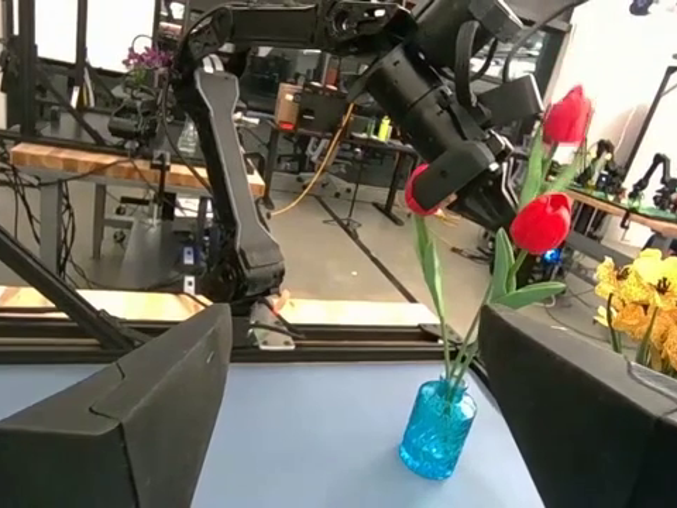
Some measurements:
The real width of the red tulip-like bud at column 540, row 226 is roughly 0.05 m.
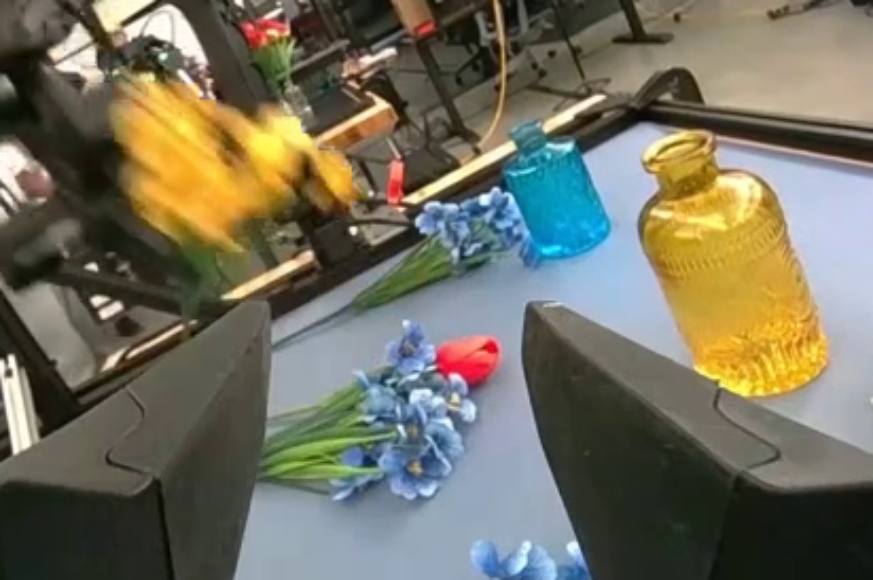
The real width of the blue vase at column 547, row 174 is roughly 0.06 m.
